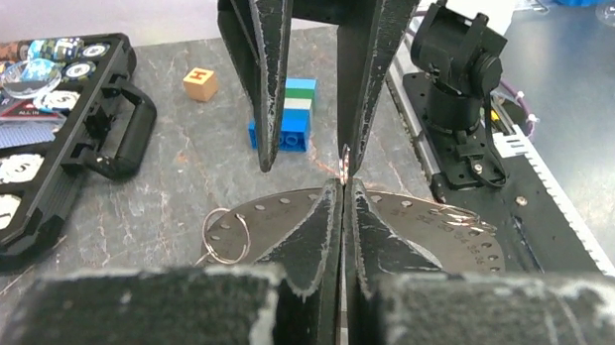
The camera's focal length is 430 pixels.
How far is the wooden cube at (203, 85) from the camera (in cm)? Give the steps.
Physical span ≈ 4.1 cm
Edges: (189, 72), (213, 95)
Span in pixels = √((213 - 189)² + (95 - 72)²) = 33 px
Depth = focal length · physical span / span in pixels = 430 · 4.1 / 33 = 53.4 cm
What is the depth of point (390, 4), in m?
0.149
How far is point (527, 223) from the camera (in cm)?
42.1
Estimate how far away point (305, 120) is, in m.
0.491
